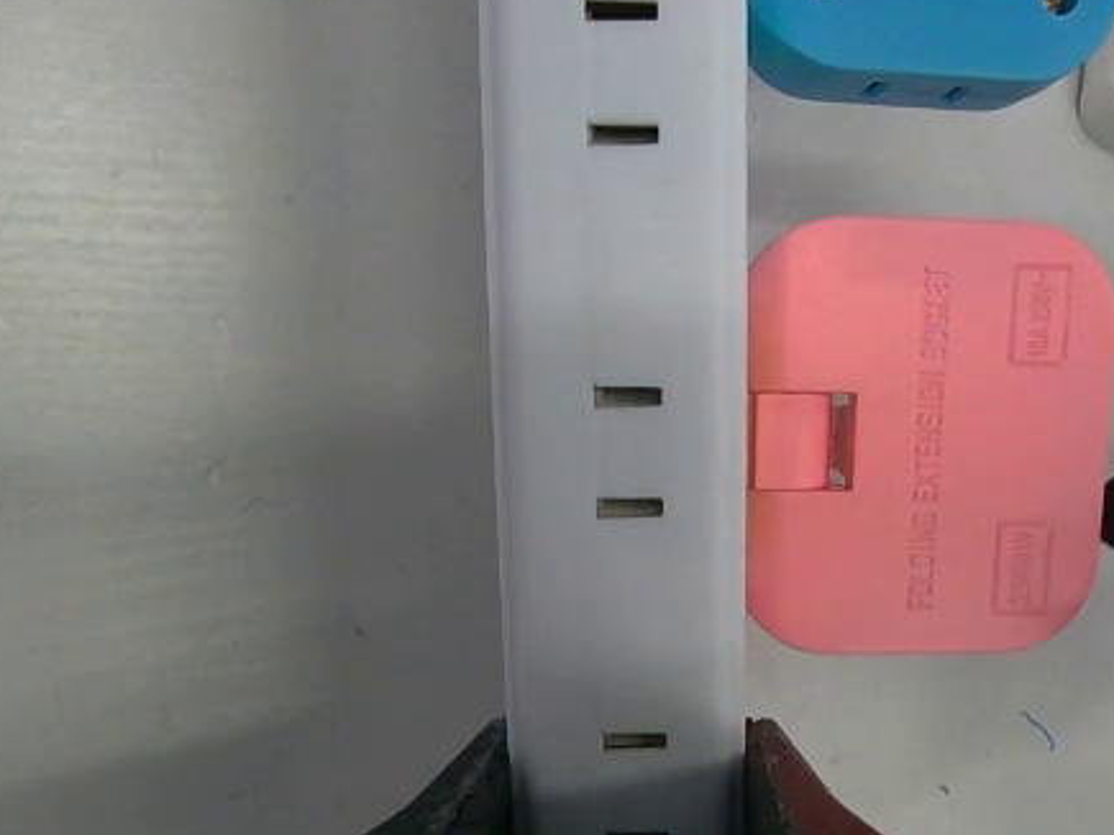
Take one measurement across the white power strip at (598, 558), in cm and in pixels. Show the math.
True size ≈ 2.9 cm
Opposite edges: (502, 559), (743, 557)
Size in pixels = √((743 − 502)² + (559 − 557)²) = 241 px
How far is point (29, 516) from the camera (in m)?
0.14
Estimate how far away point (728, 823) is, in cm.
12.6
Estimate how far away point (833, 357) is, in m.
0.14
